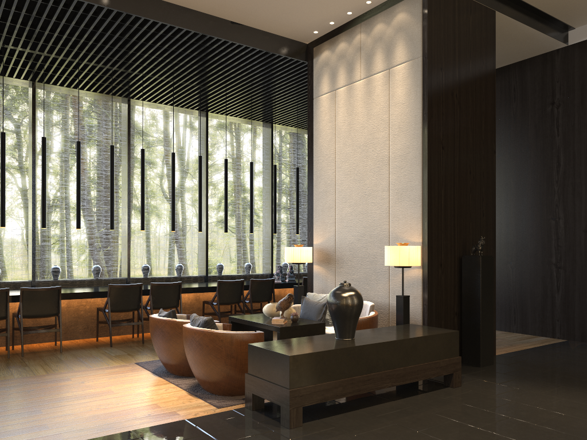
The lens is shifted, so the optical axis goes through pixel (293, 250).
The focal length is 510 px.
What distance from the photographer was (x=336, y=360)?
386cm

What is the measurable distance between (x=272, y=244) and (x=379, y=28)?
5.43 metres

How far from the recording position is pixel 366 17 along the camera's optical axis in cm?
622

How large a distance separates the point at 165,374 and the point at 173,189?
3.74m

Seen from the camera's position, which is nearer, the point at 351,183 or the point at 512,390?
the point at 512,390

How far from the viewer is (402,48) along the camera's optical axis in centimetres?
574

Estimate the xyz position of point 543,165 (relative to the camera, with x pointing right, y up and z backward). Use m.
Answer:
(3.69, 1.25, -7.48)

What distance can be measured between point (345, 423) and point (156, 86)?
21.6 ft

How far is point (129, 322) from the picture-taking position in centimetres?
706

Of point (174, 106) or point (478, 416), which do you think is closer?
point (478, 416)

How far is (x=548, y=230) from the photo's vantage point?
7418 mm

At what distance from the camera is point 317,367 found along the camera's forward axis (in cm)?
375

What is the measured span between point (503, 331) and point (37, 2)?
7661 millimetres

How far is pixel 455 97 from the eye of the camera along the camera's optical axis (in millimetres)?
5696

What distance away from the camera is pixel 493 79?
6125 millimetres

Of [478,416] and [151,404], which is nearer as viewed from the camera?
[478,416]

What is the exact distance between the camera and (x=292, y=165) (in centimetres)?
2694

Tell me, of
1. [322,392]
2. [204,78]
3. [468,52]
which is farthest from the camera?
[204,78]

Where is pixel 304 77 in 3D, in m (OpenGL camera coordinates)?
(0.17, 2.65, -7.77)

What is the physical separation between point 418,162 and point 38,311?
16.0 ft

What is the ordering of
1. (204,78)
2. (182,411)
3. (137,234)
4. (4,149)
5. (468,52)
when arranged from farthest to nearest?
(137,234), (204,78), (4,149), (468,52), (182,411)

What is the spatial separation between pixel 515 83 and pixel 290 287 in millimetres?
4886

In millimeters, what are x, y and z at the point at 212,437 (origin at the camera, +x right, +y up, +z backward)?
(-544, -1267, -3430)
